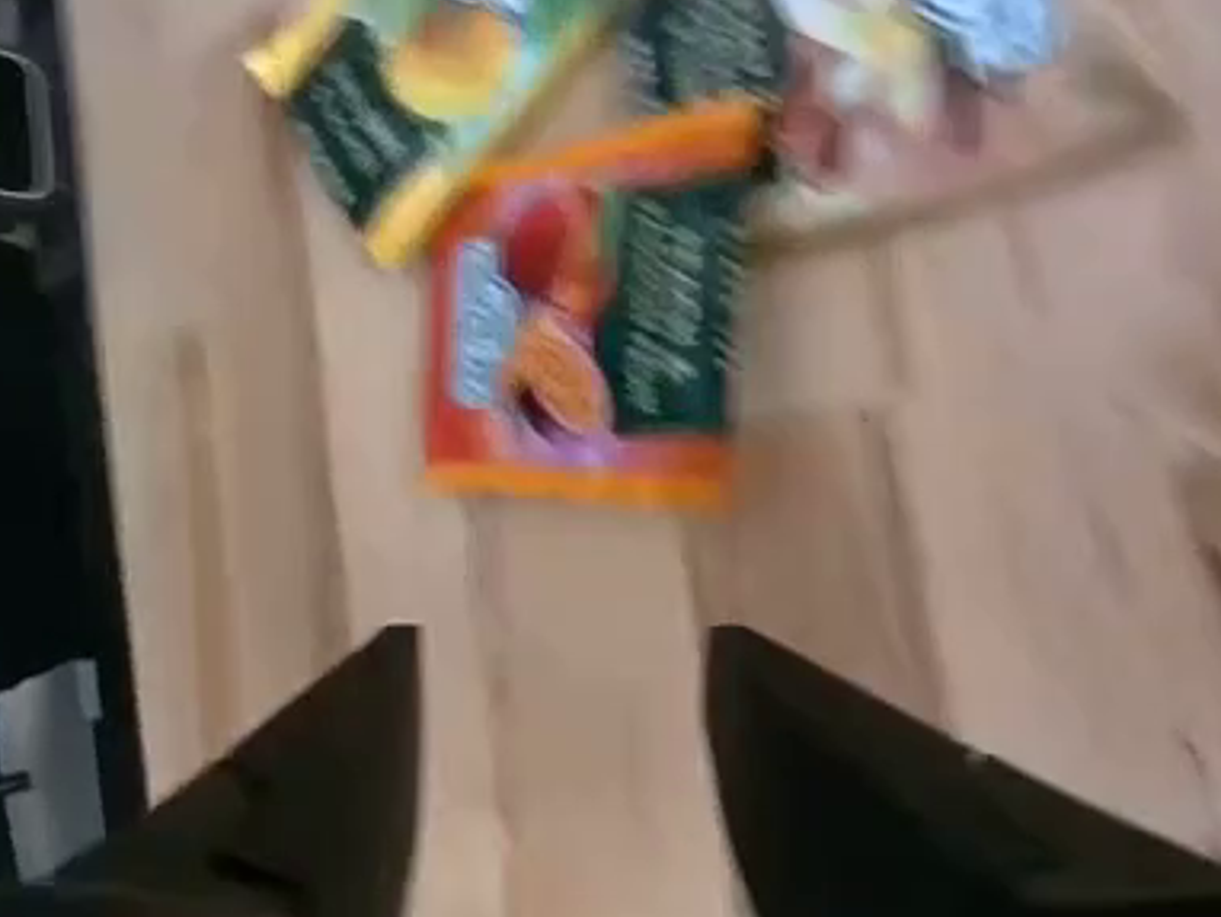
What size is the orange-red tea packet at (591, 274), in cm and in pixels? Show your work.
True size ≈ 6.3 cm
Endpoints: (575, 496), (602, 139)
Apparent size = √((602 − 575)² + (496 − 139)²) = 358 px
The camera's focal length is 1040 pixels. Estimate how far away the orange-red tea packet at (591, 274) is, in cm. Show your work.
Depth = focal length × true size / apparent size = 1040 × 6.3 / 358 = 18.3 cm
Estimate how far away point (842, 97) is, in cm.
15.5
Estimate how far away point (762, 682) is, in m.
0.09
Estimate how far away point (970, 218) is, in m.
0.15
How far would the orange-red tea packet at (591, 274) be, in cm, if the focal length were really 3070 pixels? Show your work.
Depth = focal length × true size / apparent size = 3070 × 6.3 / 358 = 54.0 cm
